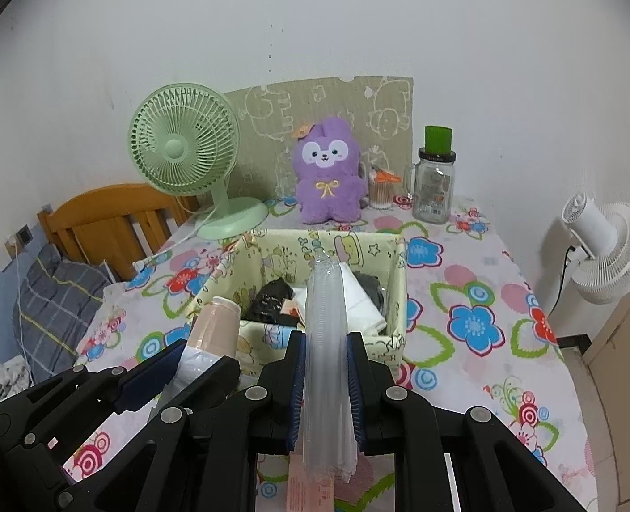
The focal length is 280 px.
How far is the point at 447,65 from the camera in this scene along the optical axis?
43.0 cm

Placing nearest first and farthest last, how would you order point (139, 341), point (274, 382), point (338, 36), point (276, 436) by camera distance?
point (276, 436)
point (274, 382)
point (139, 341)
point (338, 36)

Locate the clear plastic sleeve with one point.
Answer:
[327, 349]

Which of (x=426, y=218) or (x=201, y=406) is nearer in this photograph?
(x=201, y=406)

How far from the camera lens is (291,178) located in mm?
644

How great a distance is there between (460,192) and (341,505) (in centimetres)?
65.6

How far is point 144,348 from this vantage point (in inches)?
12.71

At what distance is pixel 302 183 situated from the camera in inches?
20.77

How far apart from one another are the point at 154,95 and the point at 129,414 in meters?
0.470

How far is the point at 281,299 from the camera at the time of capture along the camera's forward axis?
13.10 inches

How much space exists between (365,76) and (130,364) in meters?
0.662

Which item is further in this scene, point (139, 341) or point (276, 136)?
point (276, 136)

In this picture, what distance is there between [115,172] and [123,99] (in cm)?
23.9

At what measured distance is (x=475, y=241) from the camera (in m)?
0.443

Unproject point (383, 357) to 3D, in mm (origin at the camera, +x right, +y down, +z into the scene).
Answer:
(52, 78, 197)

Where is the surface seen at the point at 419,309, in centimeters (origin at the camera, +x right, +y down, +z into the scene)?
(13.4, 6.8, 33.3)

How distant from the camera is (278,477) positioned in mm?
185

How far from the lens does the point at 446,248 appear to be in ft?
1.423
